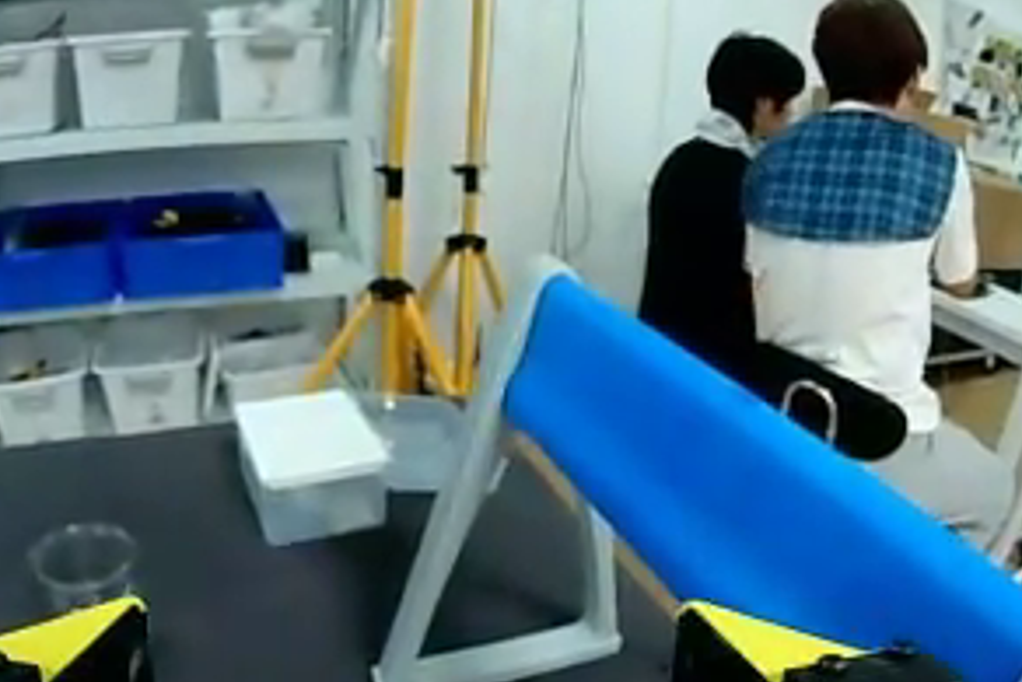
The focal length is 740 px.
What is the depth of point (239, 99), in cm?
169.6
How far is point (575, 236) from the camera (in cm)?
272.6
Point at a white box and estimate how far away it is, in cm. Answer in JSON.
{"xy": [313, 459], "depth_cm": 56.5}
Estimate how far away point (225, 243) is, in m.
1.747
